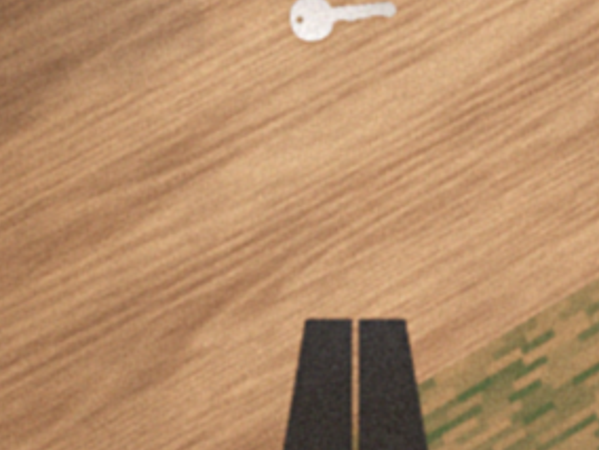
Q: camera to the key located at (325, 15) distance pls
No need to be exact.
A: 28 cm.
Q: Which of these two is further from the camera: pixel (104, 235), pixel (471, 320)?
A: Pixel (471, 320).
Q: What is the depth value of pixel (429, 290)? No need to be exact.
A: 35 cm.
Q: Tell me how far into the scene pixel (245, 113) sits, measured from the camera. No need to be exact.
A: 30 cm.
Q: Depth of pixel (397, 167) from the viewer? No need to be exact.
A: 32 cm.
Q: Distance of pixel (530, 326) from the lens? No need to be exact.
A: 141 cm.
